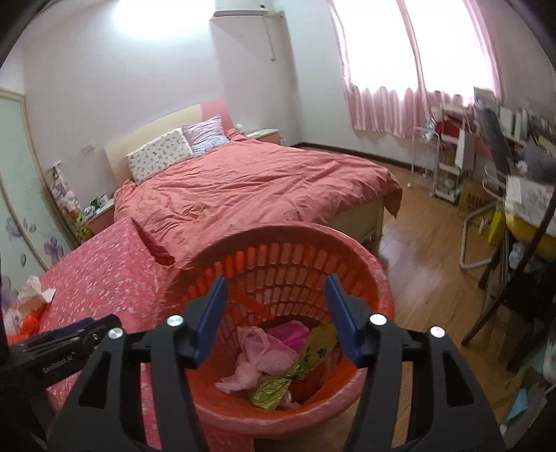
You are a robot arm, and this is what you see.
(1) Would you say pixel (120,106) is behind pixel (300,123), depth-wise, from the camera's view? Return a boolean.
Solution: false
(2) Would you say pixel (353,258) is behind pixel (152,199), depth-wise, from the camera's view? Return a boolean.
Solution: false
(3) Would you say pixel (114,281) is behind pixel (139,94), depth-wise, from the camera's view? Return a boolean.
Solution: false
(4) How much distance separates the camera from pixel (132,258)?
Solution: 0.33 metres
(5) Straight-line distance, pixel (114,281) to pixel (120,106)?
Solution: 2.35 metres
